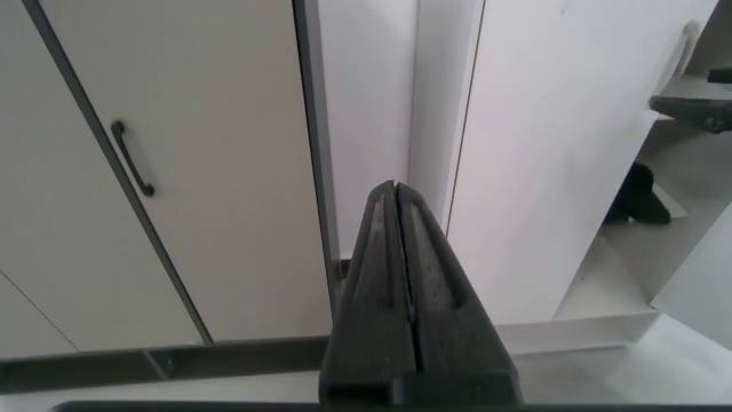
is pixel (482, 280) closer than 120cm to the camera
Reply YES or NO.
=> YES.
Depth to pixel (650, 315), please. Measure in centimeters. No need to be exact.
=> 70cm.
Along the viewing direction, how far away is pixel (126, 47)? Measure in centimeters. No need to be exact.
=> 35cm.
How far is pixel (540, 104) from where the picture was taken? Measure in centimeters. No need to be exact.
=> 42cm.
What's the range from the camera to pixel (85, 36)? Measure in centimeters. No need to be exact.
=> 34cm.
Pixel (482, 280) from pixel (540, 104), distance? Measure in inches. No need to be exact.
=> 11in.
